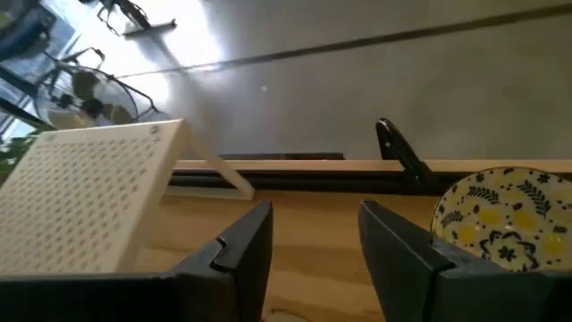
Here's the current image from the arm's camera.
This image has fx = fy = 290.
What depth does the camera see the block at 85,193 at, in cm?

approximately 25.9 centimeters

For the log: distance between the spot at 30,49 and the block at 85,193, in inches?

approximately 129.4 inches

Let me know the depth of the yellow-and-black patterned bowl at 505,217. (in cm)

approximately 25.0 centimeters

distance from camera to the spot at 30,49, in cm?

approximately 254.8 centimeters

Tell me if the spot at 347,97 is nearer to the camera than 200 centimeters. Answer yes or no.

yes

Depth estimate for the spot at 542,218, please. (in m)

approximately 0.242 meters

